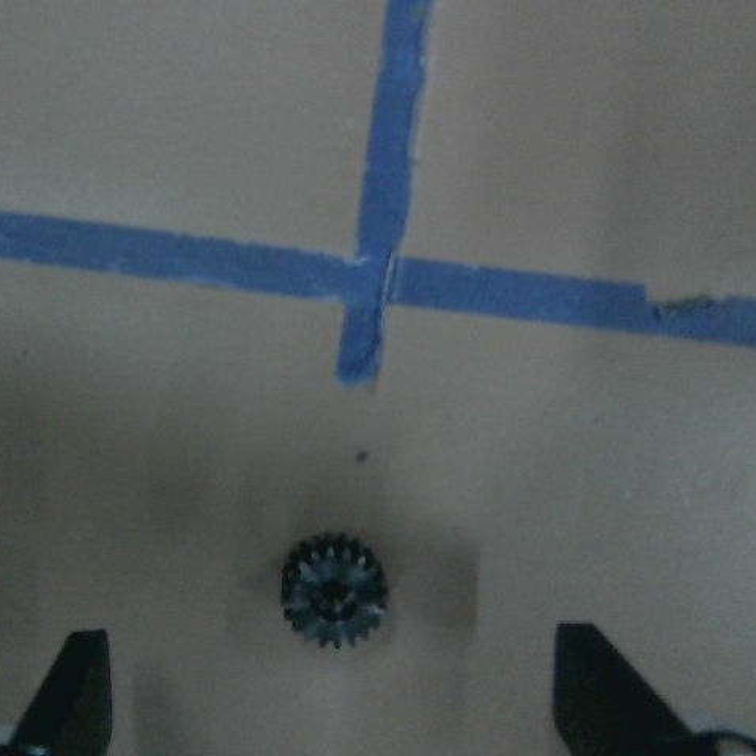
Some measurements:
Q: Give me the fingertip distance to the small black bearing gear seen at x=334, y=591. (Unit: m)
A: 0.013 m.
